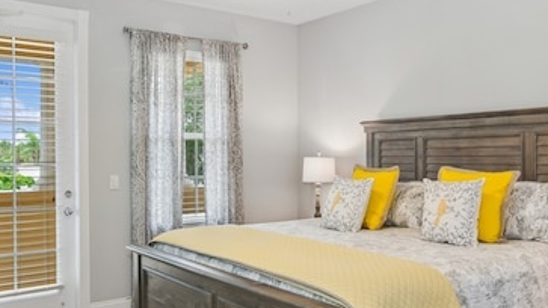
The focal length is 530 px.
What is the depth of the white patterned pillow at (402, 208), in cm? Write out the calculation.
Opposite edges: (405, 182), (405, 227)
Physical size ≈ 32.5 cm
Size in pixels = 227 − 182 = 45 px
Depth = focal length × physical size / size in pixels = 530 × 32.5 / 45 = 382.8 cm
